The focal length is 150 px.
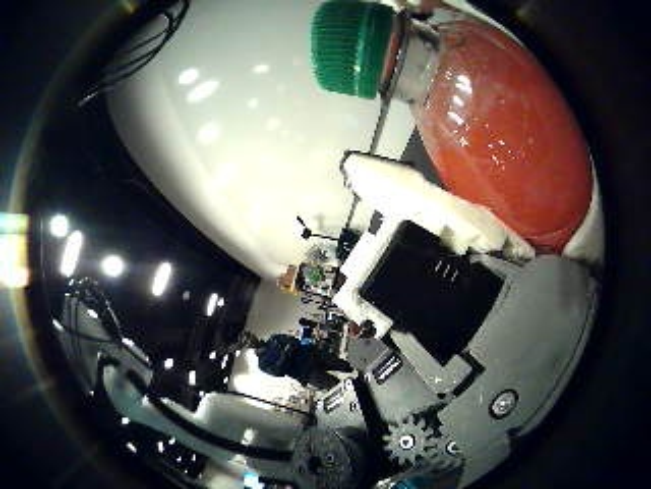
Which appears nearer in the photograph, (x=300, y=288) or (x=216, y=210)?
(x=216, y=210)

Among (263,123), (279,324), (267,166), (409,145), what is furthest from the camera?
(279,324)

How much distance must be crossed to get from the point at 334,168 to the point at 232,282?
4961 millimetres

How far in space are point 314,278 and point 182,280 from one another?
3.338 meters

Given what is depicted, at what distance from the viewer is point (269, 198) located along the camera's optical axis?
1.295 m

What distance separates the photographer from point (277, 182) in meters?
1.095

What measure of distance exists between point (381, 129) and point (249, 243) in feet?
8.417

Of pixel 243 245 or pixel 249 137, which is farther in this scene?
pixel 243 245

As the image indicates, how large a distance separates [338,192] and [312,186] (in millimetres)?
186

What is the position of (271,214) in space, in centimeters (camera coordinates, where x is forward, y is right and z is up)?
(152.2, -52.7, 26.7)

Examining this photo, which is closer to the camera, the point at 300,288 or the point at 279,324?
the point at 300,288

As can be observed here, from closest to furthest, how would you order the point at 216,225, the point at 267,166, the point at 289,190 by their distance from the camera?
the point at 267,166 → the point at 289,190 → the point at 216,225

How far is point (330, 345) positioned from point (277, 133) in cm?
539.6

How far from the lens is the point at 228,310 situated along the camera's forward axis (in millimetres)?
4320

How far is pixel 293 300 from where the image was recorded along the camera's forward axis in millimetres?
5437

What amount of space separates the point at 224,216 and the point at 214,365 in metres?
4.776

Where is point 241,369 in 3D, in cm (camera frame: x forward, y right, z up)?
(402.1, -287.4, -444.7)

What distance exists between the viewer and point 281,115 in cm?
63.5

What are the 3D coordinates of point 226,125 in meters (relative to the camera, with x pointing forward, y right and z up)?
(0.723, -0.602, 0.720)

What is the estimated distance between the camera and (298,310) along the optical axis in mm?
5269

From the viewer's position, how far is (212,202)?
5.409ft

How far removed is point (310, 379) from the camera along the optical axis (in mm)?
1207

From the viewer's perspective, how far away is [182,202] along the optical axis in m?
1.942
